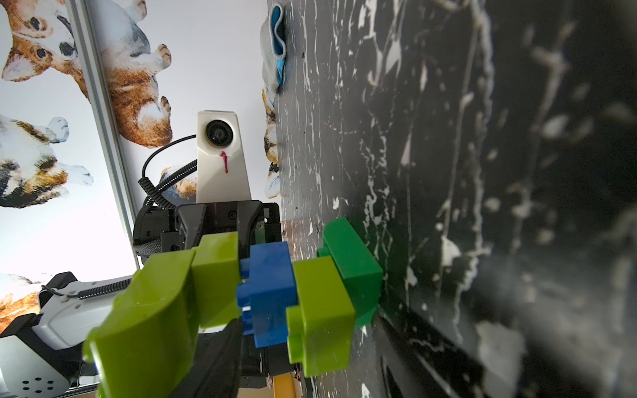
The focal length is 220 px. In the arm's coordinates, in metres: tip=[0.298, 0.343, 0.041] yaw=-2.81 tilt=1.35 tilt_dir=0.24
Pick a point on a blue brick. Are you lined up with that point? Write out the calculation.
Blue brick: at (268, 291)
Where the gripper would land if lowered straight down: (311, 329)
Gap right in the picture ≈ 0.001 m
Gap up in the picture ≈ 0.023 m
Picture right, in the arm's axes = (cos(yaw), sin(yaw)) = (cos(-2.81), sin(-2.81)) = (-0.946, -0.326)
Picture up, in the arm's axes = (-sin(yaw), cos(yaw)) = (0.326, -0.946)
Move = gap right × picture right + gap up × picture up = 0.001 × (-0.946, -0.326) + 0.023 × (0.326, -0.946) = (0.007, -0.022) m
Target = tip + move = (0.298, 0.343) + (0.007, -0.022) = (0.305, 0.321) m
Distance to move = √(0.007² + (-0.022)²) = 0.023 m
Lined up (within 0.02 m)? 0.023 ≥ 0.02, so no
